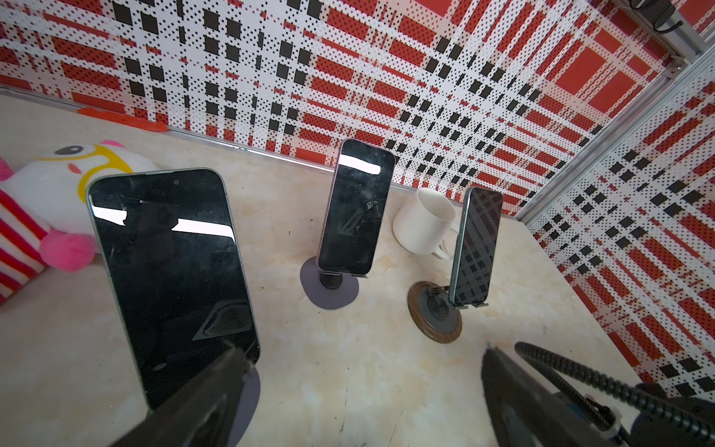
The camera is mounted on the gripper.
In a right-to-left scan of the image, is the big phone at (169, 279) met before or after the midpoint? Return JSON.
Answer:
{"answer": "after"}
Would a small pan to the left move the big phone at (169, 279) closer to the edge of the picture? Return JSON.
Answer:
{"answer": "no"}
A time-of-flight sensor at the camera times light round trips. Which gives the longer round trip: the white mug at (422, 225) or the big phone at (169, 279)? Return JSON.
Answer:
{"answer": "the white mug"}
